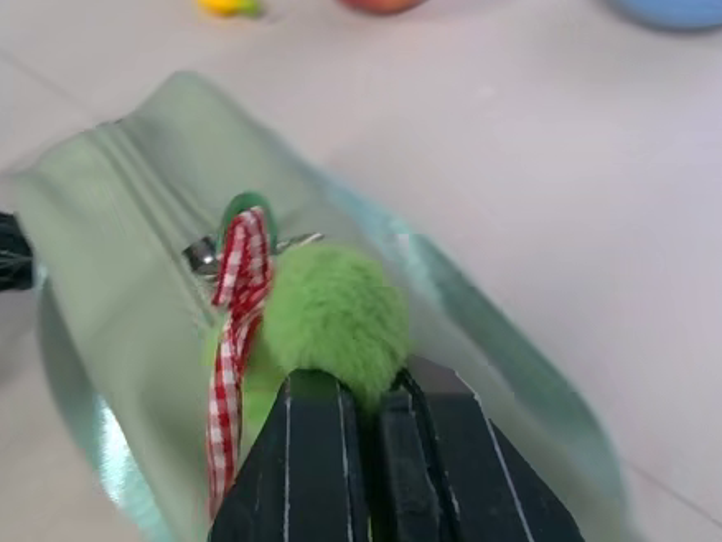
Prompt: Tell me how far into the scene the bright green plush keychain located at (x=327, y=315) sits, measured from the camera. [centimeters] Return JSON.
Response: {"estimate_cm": 8.9}

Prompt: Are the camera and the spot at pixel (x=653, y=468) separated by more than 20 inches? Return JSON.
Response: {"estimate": false}

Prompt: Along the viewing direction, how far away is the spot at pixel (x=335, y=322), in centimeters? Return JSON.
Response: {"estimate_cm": 8.8}

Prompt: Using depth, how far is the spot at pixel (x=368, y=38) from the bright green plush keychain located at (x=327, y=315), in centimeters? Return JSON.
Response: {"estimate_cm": 40.9}

